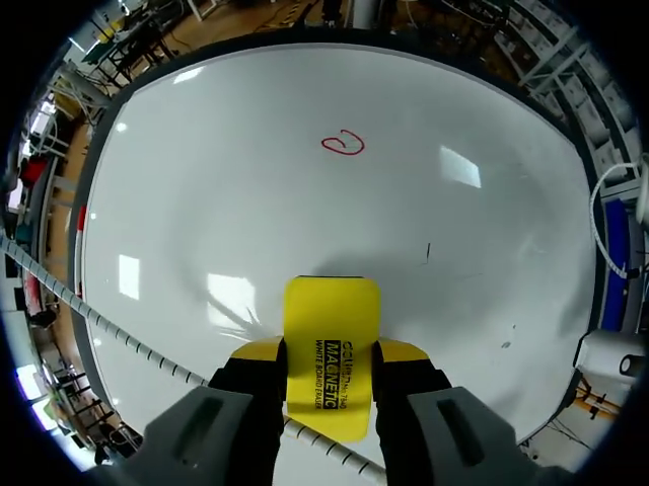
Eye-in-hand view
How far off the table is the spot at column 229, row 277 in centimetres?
0.0 cm.
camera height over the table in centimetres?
15.3 cm.
